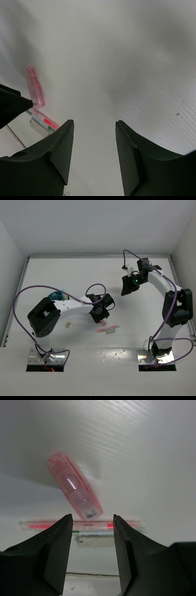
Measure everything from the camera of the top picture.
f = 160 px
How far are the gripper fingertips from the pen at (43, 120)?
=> 21.9cm
